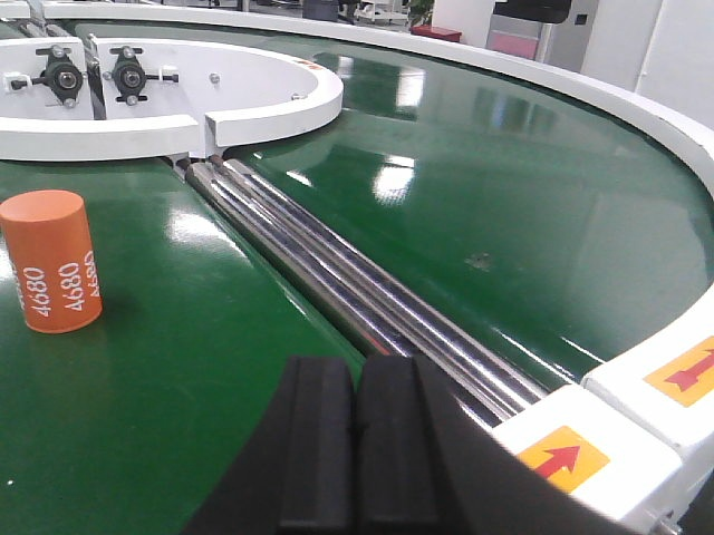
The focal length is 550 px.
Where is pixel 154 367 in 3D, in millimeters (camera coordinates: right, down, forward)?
(-118, 69, 324)

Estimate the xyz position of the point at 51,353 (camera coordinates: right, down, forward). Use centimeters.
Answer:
(-17.9, 6.2, 32.7)

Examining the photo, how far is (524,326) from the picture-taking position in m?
0.394

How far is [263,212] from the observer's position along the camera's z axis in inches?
20.43

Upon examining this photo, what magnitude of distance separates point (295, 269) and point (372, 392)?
335mm

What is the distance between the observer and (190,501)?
0.253 metres

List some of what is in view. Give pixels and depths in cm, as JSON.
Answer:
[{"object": "capacitor", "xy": [50, 262], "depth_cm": 32.1}]

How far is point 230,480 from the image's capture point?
3.10 inches

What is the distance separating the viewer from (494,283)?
441 millimetres

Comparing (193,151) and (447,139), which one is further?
(447,139)

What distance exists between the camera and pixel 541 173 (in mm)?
683

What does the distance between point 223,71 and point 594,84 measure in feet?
2.303

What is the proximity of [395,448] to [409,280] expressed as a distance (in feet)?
1.140

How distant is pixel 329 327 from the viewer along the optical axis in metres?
0.372

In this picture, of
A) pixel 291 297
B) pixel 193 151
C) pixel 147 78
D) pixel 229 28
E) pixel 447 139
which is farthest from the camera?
pixel 229 28

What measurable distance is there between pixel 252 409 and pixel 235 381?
0.024 meters

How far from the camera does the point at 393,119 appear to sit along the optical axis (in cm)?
84.7

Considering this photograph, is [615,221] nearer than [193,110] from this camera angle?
Yes
